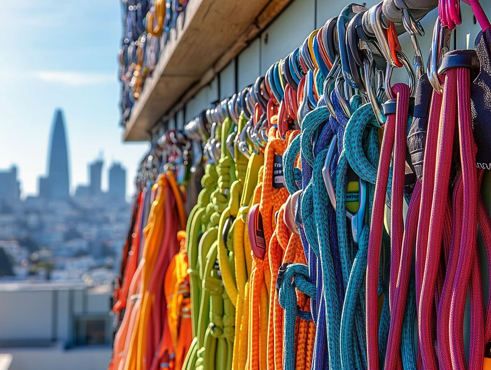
**Question:** What's the z-distance of the carabiner at x=344, y=42 from the camera? Answer in a sentence.
**Answer:** The carabiner at x=344, y=42 sits about 47in away.

**Question:** Give me the range from the camera to the silver carabiner at x=438, y=53. Tell me briefly.
**Answer:** 41in.

**Question:** What distance separates the silver carabiner at x=438, y=53 from the carabiner at x=344, y=42? Tell me briefly.
**Answer:** Looks like 7in.

**Question:** what is distance of point x=260, y=217 to the camera
Answer in a sentence.
**Answer:** I'd say 56in.

**Question:** i need the depth for point x=451, y=61
Tell me briefly.
**Answer:** 39in.

**Question:** depth from camera for point x=370, y=30
Tell me briefly.
**Answer:** About 45in.

**Question:** Estimate, in the real 3D scene, the distance from point x=370, y=30 to point x=260, y=217. Answer in a sentence.
**Answer:** My estimate is 15in.

**Question:** For this image, determine the depth of point x=407, y=120. Tell me briefly.
**Answer:** Around 43in.

